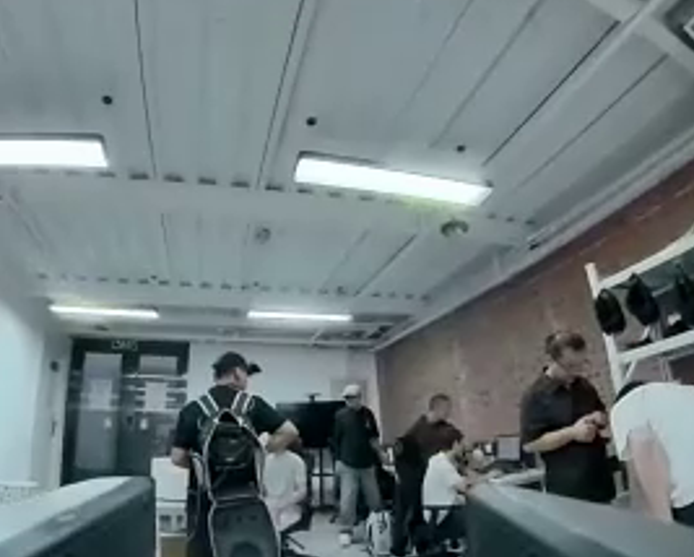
Operator: Length of the straight line joining pixel (224,412) and pixel (19,6)? Give it in m.
Robot: Pixel (224,412) and pixel (19,6) are 2.27 m apart.
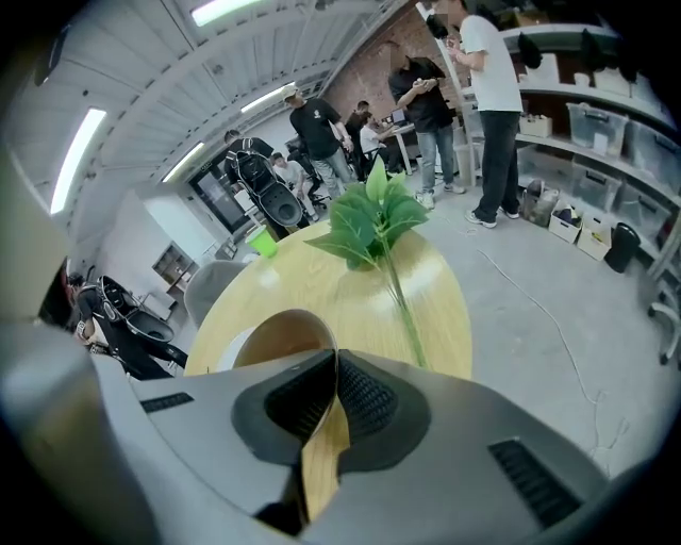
Operator: Length of the straight line joining the small green cup located at (260,244) and the thin bowl located at (273,332)? Give it in m.
Robot: The small green cup located at (260,244) and the thin bowl located at (273,332) are 0.35 m apart.
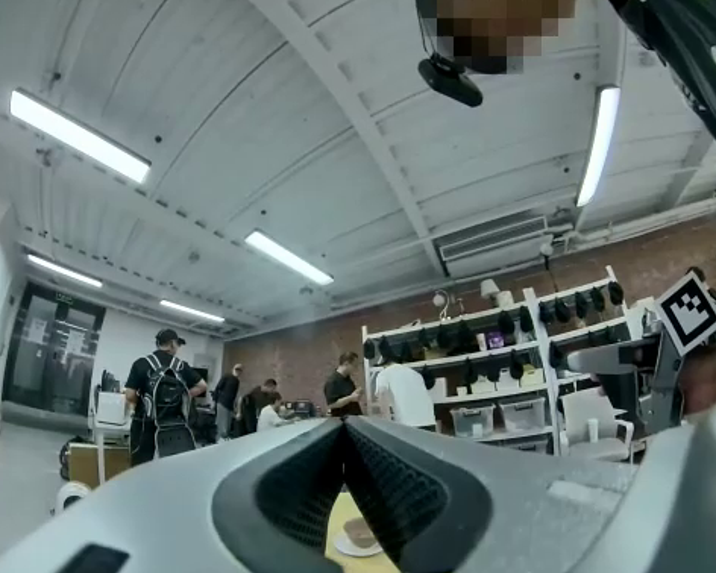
Operator: Length of the straight line joining pixel (175,155) and pixel (187,384)? Give it in m.
Robot: Pixel (175,155) and pixel (187,384) are 1.95 m apart.
